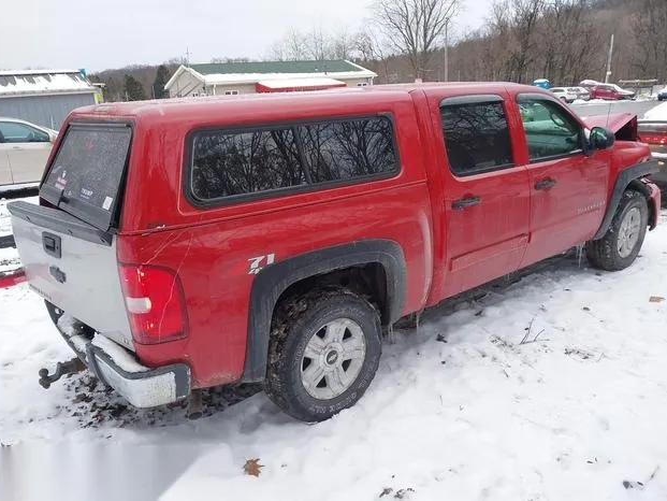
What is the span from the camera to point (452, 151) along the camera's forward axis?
11.8 ft

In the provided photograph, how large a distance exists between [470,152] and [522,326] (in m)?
1.47

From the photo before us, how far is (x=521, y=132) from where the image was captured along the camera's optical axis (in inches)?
159

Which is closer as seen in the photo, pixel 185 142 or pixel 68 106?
pixel 185 142

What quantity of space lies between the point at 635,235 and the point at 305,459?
13.7 ft

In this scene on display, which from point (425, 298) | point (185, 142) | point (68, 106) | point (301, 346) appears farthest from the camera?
point (68, 106)

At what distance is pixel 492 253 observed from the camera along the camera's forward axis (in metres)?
3.96

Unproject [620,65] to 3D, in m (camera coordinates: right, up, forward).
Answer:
(30.97, 20.01, 58.28)

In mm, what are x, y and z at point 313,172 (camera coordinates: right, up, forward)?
(-112, 427, 2953)

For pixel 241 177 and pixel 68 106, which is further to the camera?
pixel 68 106

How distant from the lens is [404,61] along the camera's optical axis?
5191 centimetres

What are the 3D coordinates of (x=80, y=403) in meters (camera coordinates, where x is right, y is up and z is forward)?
(-1.67, -1.01, 3.53)

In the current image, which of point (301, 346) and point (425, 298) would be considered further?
point (425, 298)

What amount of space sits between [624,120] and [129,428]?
17.0 feet

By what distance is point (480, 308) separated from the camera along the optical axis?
4.59 m

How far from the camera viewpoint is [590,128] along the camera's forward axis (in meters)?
4.78

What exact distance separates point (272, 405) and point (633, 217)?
4033 millimetres

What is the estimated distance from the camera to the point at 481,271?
13.0ft

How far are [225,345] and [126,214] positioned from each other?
0.81 m

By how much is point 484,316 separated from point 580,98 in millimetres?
37217

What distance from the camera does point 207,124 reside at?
2.61 metres

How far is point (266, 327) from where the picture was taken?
112 inches

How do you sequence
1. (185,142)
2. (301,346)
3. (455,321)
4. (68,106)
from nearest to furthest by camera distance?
(185,142) < (301,346) < (455,321) < (68,106)
